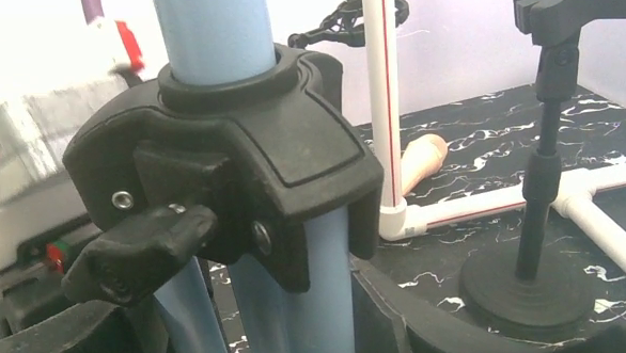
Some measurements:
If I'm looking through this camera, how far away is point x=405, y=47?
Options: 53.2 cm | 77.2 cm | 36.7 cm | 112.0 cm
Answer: 77.2 cm
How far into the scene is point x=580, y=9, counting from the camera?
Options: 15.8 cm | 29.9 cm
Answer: 29.9 cm
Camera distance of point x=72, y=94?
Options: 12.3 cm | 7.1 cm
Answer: 12.3 cm
